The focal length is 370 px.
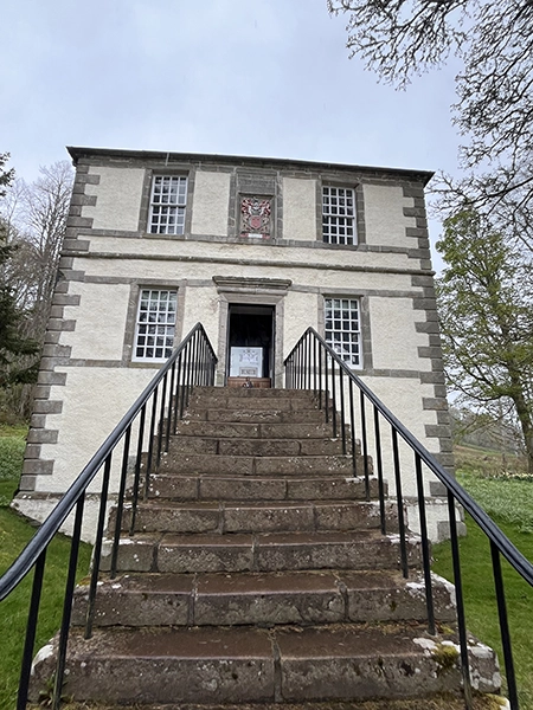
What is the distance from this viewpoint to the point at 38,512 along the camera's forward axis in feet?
21.5

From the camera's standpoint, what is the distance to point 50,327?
749 centimetres

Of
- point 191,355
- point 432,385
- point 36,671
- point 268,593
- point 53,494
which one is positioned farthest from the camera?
point 432,385

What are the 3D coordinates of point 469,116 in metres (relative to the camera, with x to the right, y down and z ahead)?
(3.25, -3.82, 5.84)

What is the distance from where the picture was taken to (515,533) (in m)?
6.71

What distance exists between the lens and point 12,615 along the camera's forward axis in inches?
139

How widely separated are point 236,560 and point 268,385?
710 cm

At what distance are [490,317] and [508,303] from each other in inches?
63.2

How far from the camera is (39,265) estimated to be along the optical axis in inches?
700

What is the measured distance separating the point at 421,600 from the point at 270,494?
1.38m

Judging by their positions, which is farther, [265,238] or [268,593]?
[265,238]

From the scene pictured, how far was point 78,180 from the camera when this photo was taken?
857 centimetres

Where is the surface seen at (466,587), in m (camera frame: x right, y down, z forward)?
(2.57, 2.99, 4.70)

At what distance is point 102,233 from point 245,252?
10.7ft

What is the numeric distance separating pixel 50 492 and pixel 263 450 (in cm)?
505

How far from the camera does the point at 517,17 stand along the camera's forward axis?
5.14m

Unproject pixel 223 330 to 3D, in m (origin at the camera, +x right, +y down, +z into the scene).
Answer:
(-0.95, -0.54, 8.06)

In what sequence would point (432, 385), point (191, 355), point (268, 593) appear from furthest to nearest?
point (432, 385) → point (191, 355) → point (268, 593)

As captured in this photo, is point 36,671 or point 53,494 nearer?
point 36,671

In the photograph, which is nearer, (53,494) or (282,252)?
(53,494)

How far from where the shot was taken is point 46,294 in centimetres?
1762

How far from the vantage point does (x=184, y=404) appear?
4.89 meters

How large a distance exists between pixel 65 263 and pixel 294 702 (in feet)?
27.8
